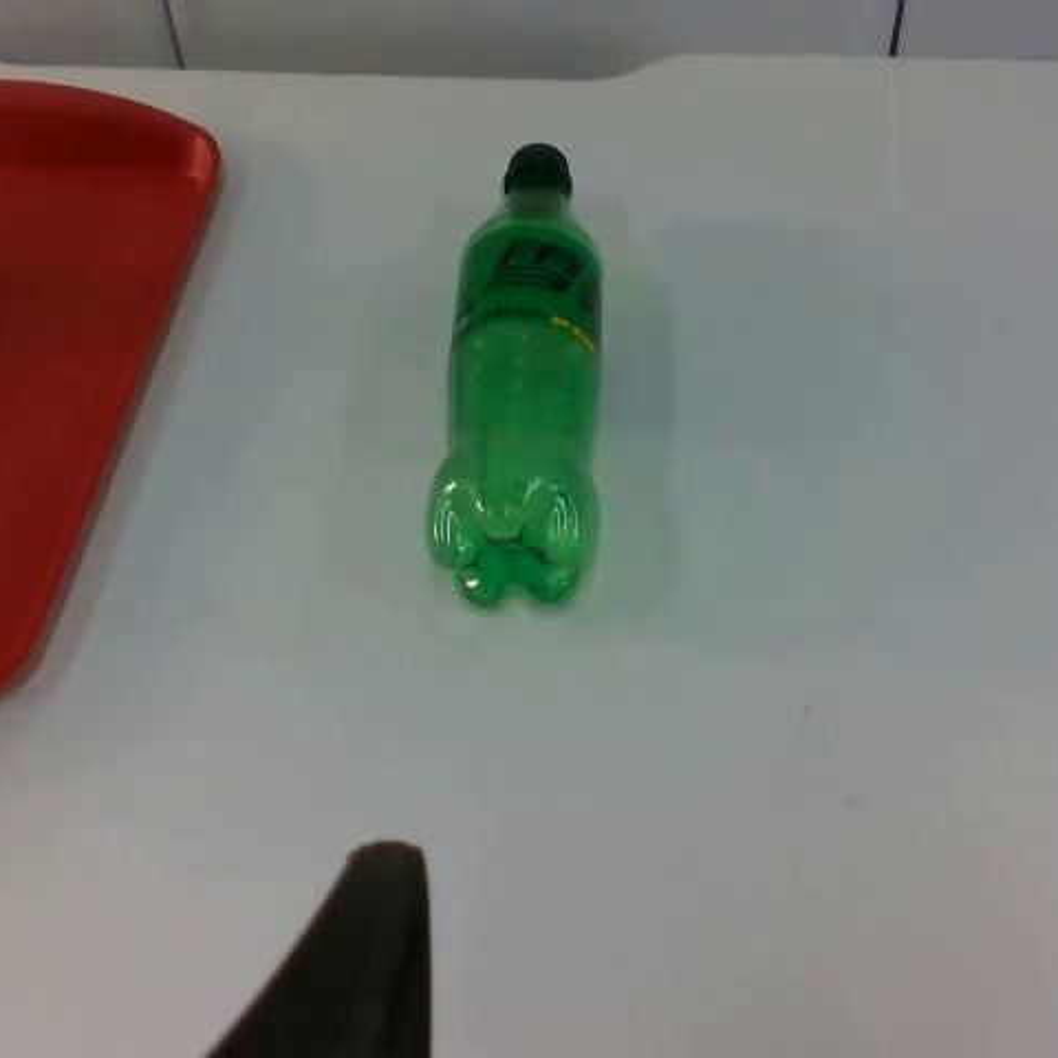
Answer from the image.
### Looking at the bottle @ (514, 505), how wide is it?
5.6 centimeters or so.

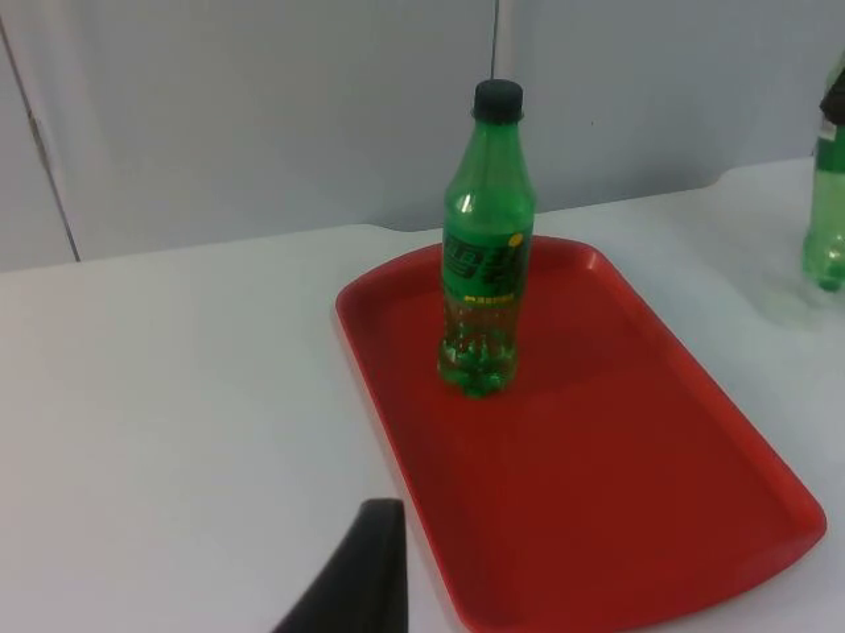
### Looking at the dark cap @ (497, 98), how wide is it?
2.8 centimeters or so.

